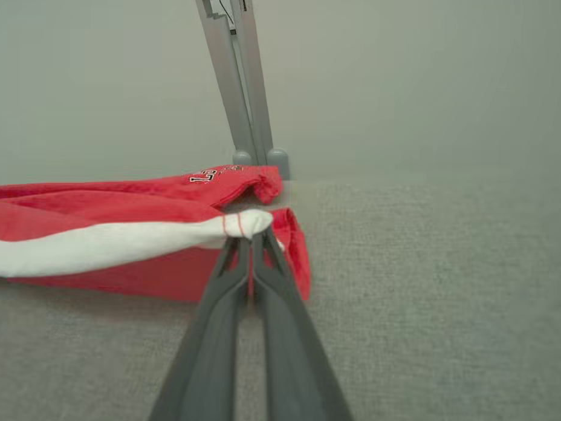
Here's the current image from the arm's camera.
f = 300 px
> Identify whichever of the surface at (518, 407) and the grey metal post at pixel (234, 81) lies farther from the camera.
the grey metal post at pixel (234, 81)
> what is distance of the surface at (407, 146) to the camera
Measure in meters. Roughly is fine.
0.55 m
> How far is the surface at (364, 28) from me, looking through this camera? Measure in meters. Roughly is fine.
0.43 m
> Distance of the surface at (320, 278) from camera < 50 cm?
yes
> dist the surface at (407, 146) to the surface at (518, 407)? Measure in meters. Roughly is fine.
0.46 m
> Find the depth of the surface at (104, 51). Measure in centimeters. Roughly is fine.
45 cm
